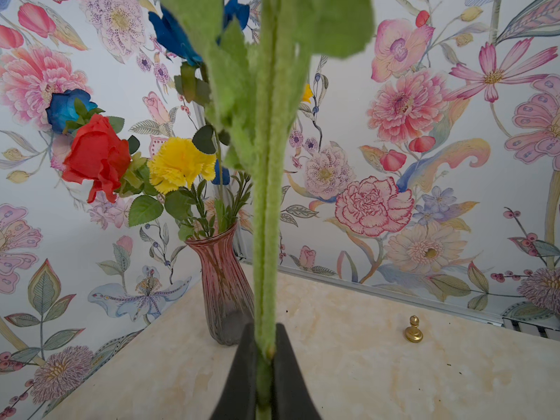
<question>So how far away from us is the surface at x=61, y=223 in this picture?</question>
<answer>~39.7 centimetres.</answer>
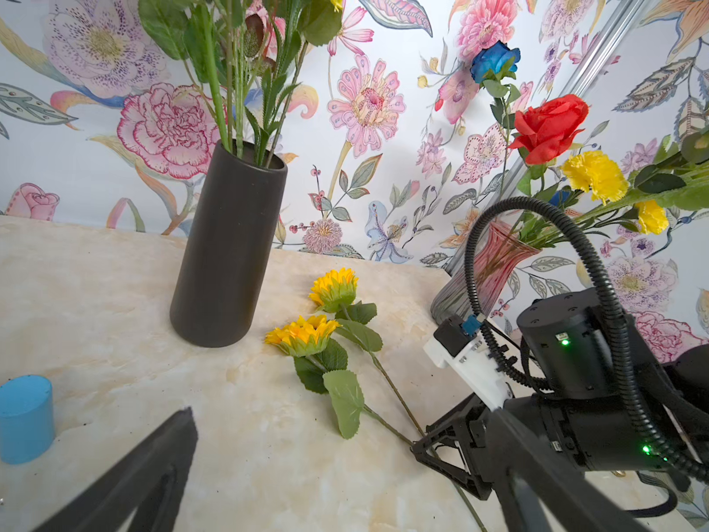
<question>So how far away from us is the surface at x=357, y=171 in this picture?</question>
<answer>~58.9 centimetres.</answer>
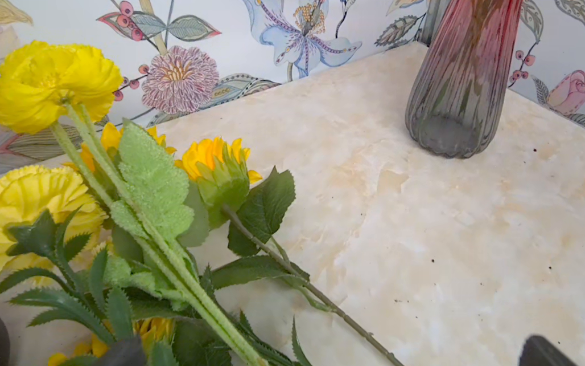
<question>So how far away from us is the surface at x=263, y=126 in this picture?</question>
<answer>~44.5 centimetres.</answer>
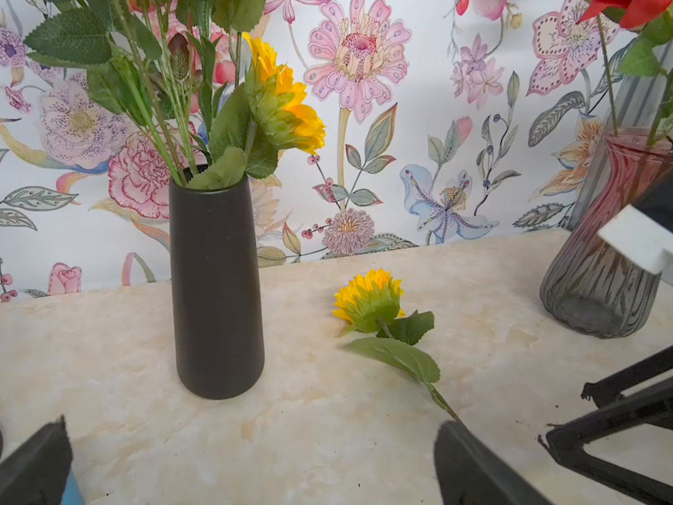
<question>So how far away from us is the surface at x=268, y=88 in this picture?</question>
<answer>~26.6 centimetres.</answer>
